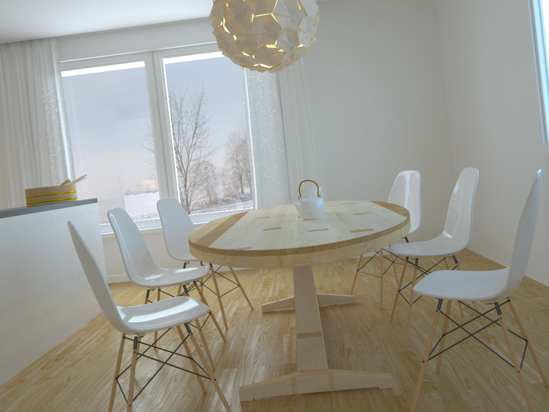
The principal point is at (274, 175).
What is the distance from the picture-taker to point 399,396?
2004 millimetres

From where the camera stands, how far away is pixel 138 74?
523 cm

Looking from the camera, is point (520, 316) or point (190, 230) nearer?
point (520, 316)

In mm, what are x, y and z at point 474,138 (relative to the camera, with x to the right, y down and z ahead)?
(1823, -341, 4331)

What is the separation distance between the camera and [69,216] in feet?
11.8

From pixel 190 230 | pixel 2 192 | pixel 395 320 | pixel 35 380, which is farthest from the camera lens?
pixel 2 192

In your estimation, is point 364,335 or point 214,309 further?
point 214,309

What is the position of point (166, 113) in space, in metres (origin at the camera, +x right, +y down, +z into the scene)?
(-1.19, -0.69, 5.21)

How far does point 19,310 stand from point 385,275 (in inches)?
110

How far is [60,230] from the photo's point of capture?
136 inches

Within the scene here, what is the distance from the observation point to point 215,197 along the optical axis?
521 centimetres

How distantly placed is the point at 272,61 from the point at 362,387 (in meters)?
1.73

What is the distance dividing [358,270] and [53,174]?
3445 millimetres

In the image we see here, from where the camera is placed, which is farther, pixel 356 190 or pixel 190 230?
pixel 356 190

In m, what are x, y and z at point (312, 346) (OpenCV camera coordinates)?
(0.17, 0.77, 2.13)

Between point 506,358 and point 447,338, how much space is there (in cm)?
35

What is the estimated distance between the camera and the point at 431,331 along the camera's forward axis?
185 cm

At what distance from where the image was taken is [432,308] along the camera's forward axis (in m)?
3.10

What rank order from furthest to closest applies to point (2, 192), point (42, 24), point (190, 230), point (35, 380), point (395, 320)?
point (2, 192) → point (42, 24) → point (190, 230) → point (395, 320) → point (35, 380)

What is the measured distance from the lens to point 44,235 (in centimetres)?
322

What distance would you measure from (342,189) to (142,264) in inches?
107

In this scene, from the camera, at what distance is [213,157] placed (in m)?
5.20

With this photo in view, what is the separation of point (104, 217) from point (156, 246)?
689 millimetres
